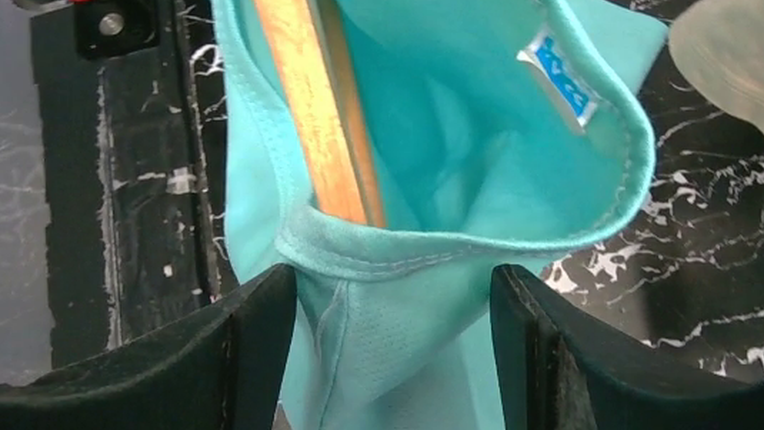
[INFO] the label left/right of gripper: Right
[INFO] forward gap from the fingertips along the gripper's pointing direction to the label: 2.0 cm
